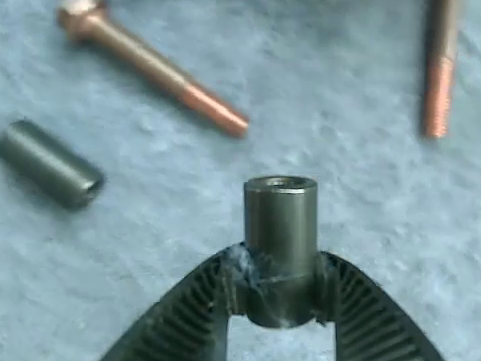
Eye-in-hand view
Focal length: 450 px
If an ultrasonic sensor beside the lens pinged both, which echo would return last: the loose sleeve at <49, 164> or the dark sleeve at <281, 217>? the loose sleeve
If the camera were focused on the loose sleeve at <49, 164>, would switching to the dark sleeve at <281, 217> mean focusing nearer? yes
Is it accurate to tell a viewer of this photo that the loose sleeve at <49, 164> sits on the left side of the dark sleeve at <281, 217>? yes
If the loose sleeve at <49, 164> shifted slightly left in the frame, would the horizontal distance between the loose sleeve at <49, 164> and the dark sleeve at <281, 217> shrink? no
